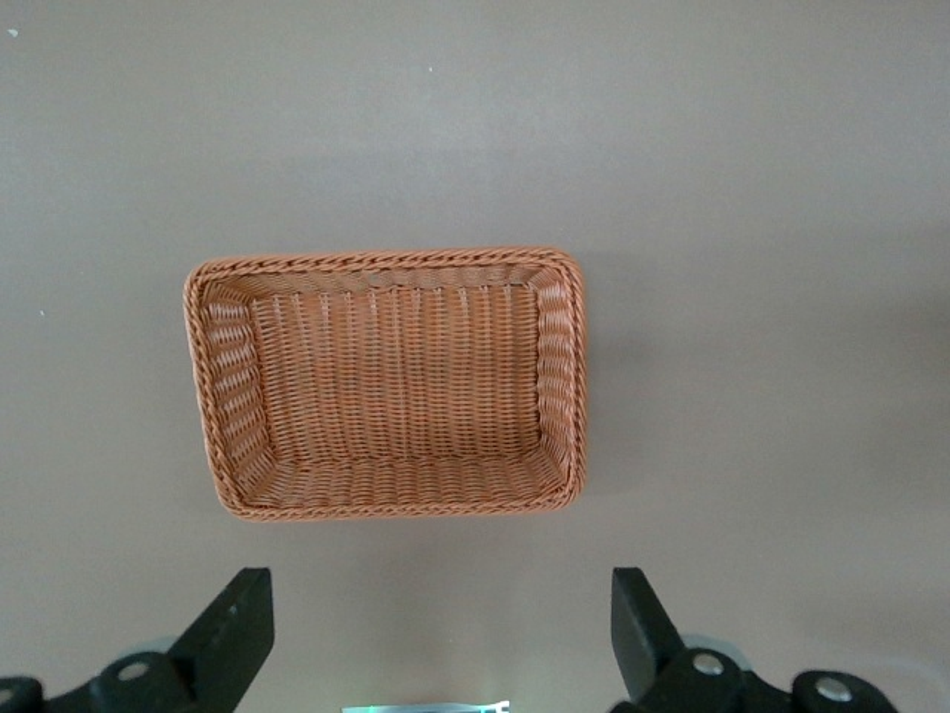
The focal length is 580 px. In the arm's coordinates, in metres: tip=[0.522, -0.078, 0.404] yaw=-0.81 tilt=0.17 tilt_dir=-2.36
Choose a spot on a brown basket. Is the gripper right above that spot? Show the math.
Brown basket: at (377, 385)
Where the gripper would land: (467, 320)
Offset right in the picture ~ -0.089 m
Offset up in the picture ~ -0.063 m
Picture right, in the arm's axes = (cos(yaw), sin(yaw)) = (cos(-0.81), sin(-0.81)) = (0.689, -0.724)
Picture up, in the arm's axes = (-sin(yaw), cos(yaw)) = (0.724, 0.689)
Move = offset right * picture right + offset up * picture up = -0.089 * (0.689, -0.724) + (-0.063) * (0.724, 0.689) = (-0.107, 0.021) m
New position = tip + move = (0.522, -0.078) + (-0.107, 0.021) = (0.415, -0.057) m
Distance to move = sqrt((-0.107)**2 + 0.021**2) = 0.109 m
Lined up (within 0.02 m)? 0.109 >= 0.02, so no
